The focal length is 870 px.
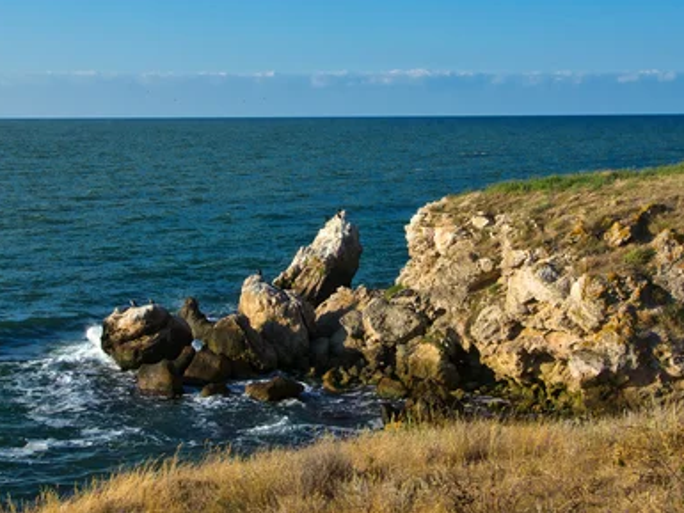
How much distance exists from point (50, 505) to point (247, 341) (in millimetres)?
15897

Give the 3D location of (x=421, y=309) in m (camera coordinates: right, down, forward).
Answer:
(2.43, 1.61, 26.46)

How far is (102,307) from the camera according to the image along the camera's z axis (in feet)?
112

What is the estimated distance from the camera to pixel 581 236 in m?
25.0

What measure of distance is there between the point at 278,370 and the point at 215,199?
3594 centimetres

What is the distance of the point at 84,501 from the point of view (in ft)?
36.3

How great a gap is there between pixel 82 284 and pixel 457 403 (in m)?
20.5

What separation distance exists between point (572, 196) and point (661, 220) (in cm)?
454

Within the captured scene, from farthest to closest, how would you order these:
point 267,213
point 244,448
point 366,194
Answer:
point 366,194 > point 267,213 > point 244,448

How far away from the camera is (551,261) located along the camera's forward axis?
79.7 ft

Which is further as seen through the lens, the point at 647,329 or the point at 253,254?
the point at 253,254

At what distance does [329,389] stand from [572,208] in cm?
963

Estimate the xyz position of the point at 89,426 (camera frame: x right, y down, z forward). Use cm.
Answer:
(-653, 441, 2263)

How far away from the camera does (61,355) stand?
28584mm

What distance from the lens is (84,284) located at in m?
37.3

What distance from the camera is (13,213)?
179 ft

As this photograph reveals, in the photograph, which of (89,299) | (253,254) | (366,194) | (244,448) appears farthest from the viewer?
(366,194)

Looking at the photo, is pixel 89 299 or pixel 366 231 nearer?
pixel 89 299

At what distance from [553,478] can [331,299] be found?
2005 cm

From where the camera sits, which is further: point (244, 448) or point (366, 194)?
point (366, 194)

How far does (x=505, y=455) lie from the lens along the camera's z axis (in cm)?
1229

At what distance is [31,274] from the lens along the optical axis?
3870cm

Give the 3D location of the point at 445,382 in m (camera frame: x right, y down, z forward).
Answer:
(2.85, 3.49, 24.21)
